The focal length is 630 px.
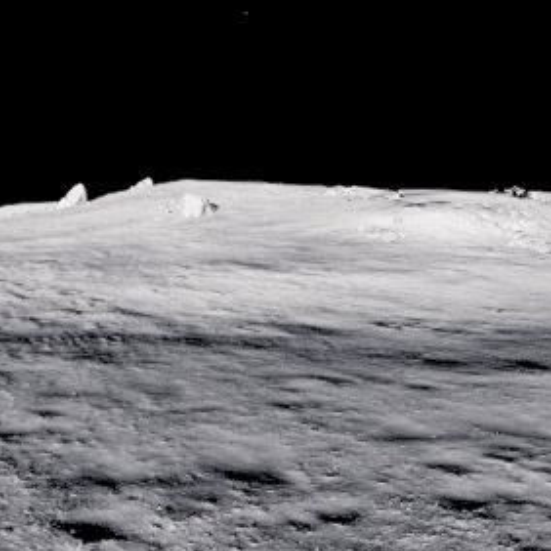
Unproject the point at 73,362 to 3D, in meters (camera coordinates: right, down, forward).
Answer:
(-4.26, 1.79, 13.49)

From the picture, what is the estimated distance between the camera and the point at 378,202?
51.6 metres

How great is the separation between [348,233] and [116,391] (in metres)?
35.3

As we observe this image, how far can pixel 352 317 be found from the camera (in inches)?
837

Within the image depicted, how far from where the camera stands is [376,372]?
1303cm

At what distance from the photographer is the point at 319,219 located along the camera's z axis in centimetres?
5092

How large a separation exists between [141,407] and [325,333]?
8.99 metres

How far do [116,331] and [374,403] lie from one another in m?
9.50

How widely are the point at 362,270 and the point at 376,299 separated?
25.9ft

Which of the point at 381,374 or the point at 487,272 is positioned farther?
the point at 487,272

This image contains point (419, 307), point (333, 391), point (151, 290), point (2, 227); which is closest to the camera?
point (333, 391)

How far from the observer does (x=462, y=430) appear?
913 centimetres

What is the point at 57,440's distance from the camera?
8396mm

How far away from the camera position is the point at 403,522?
20.3 ft

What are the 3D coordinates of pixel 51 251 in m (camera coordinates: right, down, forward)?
(-15.93, -1.86, 44.75)

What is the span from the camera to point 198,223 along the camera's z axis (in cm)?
5579

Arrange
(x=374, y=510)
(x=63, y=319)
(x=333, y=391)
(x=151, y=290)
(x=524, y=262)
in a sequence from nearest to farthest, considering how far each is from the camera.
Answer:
(x=374, y=510) < (x=333, y=391) < (x=63, y=319) < (x=151, y=290) < (x=524, y=262)

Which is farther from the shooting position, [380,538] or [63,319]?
[63,319]

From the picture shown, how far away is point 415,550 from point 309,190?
6380 cm

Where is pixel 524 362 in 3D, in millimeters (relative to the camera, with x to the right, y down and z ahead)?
(5637, 1916, 14358)

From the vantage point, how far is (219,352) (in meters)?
14.9

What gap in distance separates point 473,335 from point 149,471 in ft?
43.2

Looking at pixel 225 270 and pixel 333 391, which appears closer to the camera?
pixel 333 391
